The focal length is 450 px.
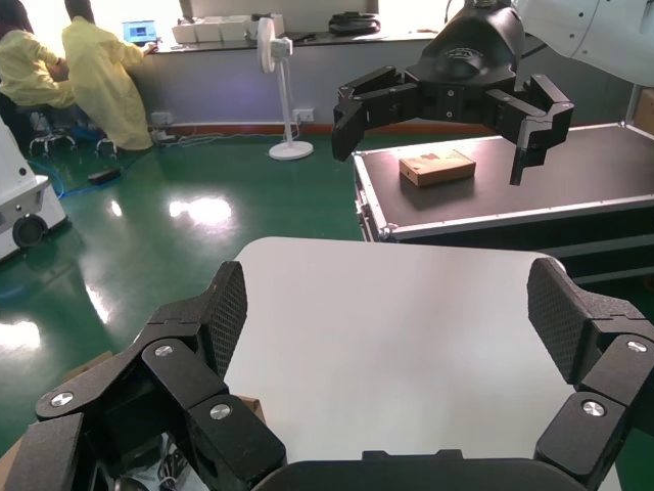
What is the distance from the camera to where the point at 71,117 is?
12.526 feet

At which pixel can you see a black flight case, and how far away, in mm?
[557, 184], 1600 mm

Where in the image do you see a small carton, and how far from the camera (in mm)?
(437, 167), 1643 mm

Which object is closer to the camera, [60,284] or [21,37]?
[60,284]

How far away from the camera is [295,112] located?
12.060 ft

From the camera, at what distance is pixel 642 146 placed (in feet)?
6.317

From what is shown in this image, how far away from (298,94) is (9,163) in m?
2.017

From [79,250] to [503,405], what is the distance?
2425 millimetres

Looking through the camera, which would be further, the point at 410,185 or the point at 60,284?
the point at 60,284

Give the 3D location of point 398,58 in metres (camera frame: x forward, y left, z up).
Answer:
(3.334, -0.539, 1.408)

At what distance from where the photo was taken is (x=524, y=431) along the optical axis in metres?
0.488

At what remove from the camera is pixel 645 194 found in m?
1.521

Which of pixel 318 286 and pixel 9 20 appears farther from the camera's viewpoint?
pixel 9 20

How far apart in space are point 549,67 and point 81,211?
3.271m

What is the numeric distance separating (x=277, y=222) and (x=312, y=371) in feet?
6.840

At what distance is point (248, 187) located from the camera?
302.2 cm

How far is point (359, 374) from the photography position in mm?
581

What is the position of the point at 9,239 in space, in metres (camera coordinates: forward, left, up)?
(2.363, 1.610, 0.028)

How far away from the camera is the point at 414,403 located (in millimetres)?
537
